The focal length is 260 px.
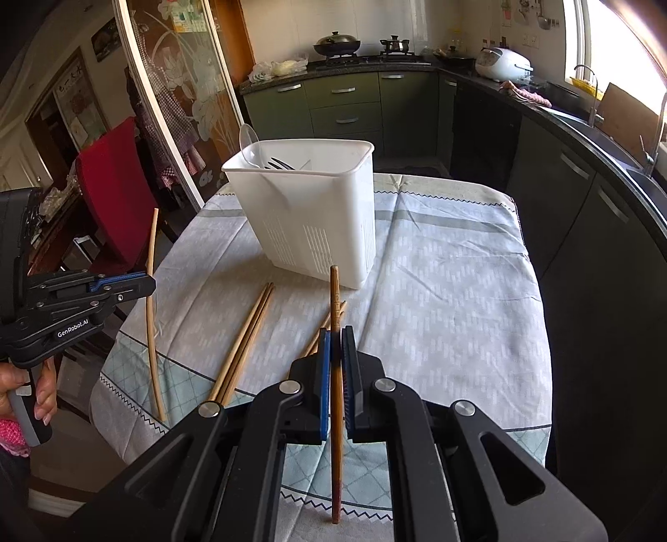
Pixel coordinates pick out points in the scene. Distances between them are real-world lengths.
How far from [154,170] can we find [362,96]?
1361mm

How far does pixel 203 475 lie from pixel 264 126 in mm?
1844

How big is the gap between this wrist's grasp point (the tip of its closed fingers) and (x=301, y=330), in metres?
0.16

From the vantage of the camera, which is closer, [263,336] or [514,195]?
[263,336]

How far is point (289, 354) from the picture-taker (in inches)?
10.47

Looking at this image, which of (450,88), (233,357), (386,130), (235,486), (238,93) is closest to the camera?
(235,486)

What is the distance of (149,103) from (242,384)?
36.56 inches

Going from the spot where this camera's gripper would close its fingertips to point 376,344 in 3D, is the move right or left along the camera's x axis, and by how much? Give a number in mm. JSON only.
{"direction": "right", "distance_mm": 45}

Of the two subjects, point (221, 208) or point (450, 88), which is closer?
point (221, 208)

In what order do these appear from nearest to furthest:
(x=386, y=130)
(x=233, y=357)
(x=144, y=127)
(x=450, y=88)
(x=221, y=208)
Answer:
(x=233, y=357), (x=221, y=208), (x=144, y=127), (x=450, y=88), (x=386, y=130)

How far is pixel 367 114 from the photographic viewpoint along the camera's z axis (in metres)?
1.45

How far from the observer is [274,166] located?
0.26 metres

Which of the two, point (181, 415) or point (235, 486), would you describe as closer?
point (235, 486)

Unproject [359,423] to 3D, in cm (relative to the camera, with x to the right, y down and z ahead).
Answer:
(0.8, 4.1, 6.3)

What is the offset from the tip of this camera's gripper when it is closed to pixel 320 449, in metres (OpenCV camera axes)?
(-0.011, 0.125, 0.070)

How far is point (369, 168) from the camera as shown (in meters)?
0.20

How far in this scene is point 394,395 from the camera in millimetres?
67

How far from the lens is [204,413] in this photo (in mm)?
58

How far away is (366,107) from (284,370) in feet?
5.51

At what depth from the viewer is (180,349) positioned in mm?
286

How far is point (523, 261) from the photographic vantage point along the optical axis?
281mm

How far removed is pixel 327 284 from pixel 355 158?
15.5 cm

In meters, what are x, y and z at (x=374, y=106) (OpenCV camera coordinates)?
(0.279, -1.097, 1.397)

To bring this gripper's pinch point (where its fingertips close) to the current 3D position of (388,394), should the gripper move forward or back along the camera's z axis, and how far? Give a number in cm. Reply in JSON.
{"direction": "back", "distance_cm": 6.1}

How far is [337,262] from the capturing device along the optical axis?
0.878 ft

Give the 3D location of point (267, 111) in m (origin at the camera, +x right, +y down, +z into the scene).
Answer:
(-0.416, -1.075, 1.406)

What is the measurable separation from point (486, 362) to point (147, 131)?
139.7 cm
